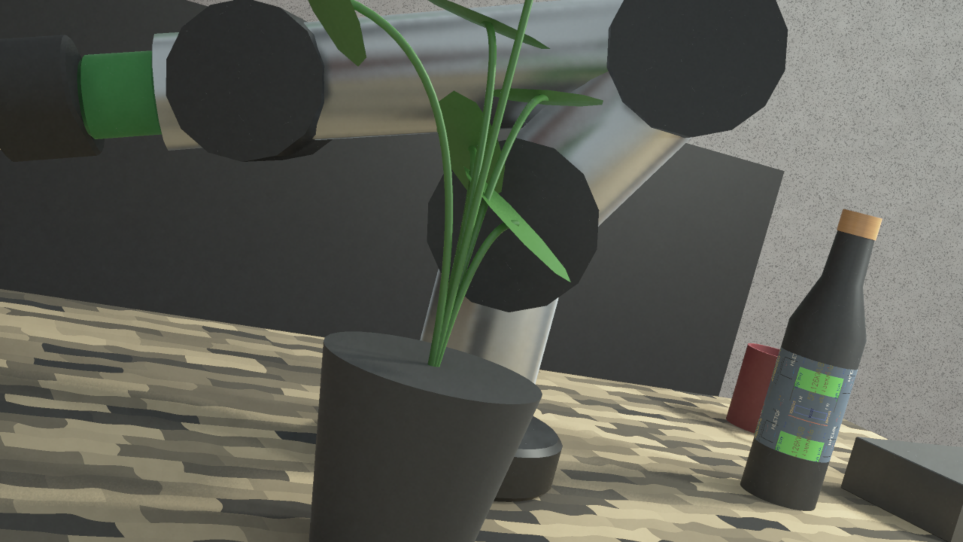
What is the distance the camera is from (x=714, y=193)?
146.7 centimetres

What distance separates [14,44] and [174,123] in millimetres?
109

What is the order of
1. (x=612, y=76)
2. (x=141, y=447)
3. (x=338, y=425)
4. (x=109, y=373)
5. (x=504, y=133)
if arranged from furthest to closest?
(x=504, y=133)
(x=109, y=373)
(x=612, y=76)
(x=141, y=447)
(x=338, y=425)

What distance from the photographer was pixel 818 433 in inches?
33.86

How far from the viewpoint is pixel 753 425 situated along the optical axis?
3.658 ft

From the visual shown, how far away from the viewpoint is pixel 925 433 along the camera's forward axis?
177.89 inches

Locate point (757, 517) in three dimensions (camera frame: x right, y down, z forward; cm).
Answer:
(20.0, 17.8, 81.9)

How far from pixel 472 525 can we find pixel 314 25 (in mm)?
376

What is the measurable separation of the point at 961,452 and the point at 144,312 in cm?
73.8

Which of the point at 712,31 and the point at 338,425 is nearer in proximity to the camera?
the point at 338,425

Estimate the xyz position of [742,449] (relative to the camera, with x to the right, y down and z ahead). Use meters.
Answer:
(0.238, 0.163, 1.029)

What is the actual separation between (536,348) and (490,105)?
214 mm

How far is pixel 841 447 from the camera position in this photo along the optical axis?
116.0 cm

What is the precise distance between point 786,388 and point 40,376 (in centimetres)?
53.5

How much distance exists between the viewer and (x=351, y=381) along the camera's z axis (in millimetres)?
520

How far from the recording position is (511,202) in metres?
0.680

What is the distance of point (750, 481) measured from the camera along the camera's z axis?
883 millimetres

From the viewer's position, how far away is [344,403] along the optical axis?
1.721 feet

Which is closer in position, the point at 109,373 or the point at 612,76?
the point at 612,76

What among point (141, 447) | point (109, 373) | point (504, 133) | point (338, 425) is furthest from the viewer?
point (504, 133)

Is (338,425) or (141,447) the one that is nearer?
(338,425)

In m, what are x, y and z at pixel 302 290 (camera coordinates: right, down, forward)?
(-0.197, 0.021, 1.246)

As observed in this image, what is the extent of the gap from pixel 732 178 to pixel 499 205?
3.145ft
